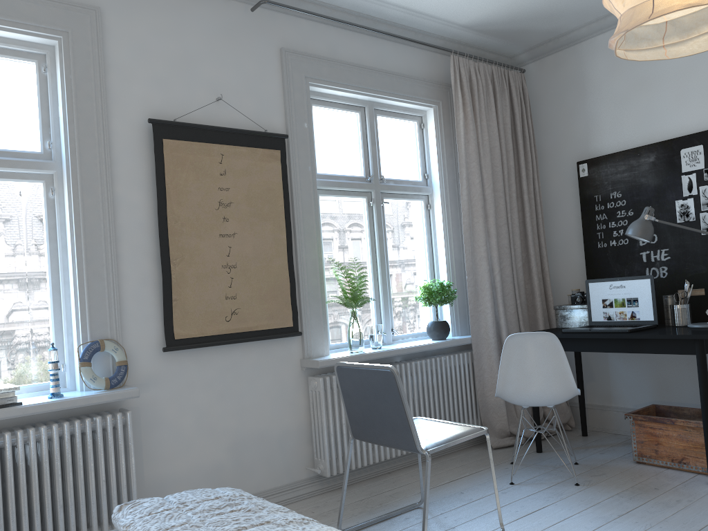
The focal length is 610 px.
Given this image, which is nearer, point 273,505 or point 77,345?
point 273,505

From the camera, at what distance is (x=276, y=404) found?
3.34 meters

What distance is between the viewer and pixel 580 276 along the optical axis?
4.42 meters

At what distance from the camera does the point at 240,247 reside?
127 inches

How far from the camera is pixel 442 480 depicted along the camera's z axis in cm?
349

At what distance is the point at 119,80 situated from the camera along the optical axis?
2.94 metres

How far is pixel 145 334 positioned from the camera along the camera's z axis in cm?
294

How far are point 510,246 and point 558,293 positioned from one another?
619 mm

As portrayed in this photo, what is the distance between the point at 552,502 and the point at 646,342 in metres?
1.02

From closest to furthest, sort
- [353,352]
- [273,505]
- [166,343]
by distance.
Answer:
1. [273,505]
2. [166,343]
3. [353,352]

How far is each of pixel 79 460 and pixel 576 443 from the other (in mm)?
3031

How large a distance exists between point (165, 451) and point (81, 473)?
440 mm

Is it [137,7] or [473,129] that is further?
[473,129]

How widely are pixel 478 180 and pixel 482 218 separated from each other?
0.26 m

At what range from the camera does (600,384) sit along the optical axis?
4.33 meters

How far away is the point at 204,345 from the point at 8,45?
1620mm

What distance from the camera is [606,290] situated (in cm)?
386

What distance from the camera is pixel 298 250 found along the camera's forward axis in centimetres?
347

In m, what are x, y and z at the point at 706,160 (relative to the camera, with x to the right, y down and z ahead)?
(2.11, -0.69, 3.67)

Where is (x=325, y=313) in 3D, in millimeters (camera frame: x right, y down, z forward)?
(-167, 214, 3566)

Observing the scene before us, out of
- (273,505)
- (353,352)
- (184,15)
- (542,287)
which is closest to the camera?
(273,505)

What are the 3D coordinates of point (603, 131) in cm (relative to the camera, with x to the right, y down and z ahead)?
(172, -100, 424)

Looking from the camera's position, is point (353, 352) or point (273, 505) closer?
point (273, 505)
